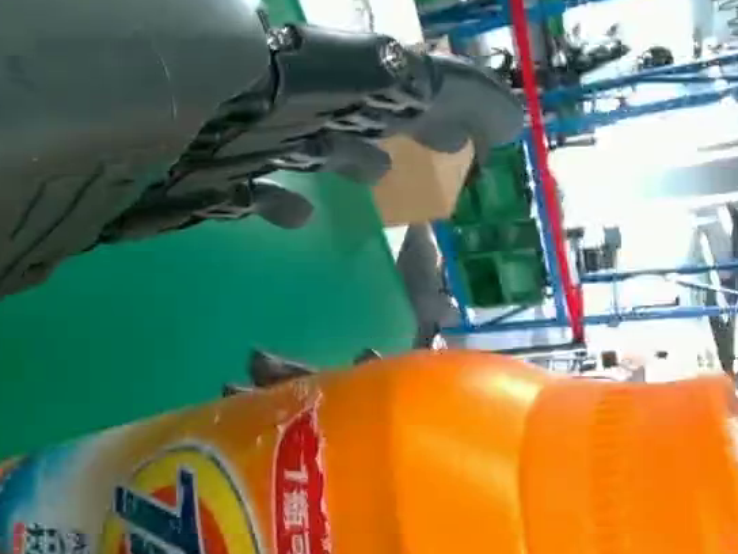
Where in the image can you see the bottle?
(465, 499)

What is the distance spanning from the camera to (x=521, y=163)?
2868 millimetres

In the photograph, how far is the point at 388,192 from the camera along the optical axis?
909mm

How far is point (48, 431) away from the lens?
36.8cm

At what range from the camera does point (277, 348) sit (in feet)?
2.079
